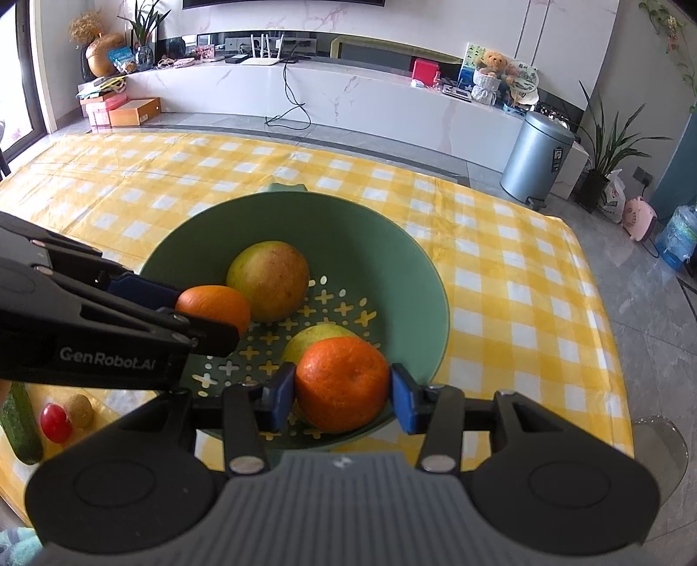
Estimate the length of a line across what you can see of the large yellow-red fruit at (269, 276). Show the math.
Real span ≈ 6.0 cm
Opposite edges: (248, 247), (295, 310)
Apparent span = √((295 - 248)² + (310 - 247)²) = 79 px
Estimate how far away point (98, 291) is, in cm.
9.7
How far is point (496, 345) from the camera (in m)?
0.275
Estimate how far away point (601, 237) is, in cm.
128.5
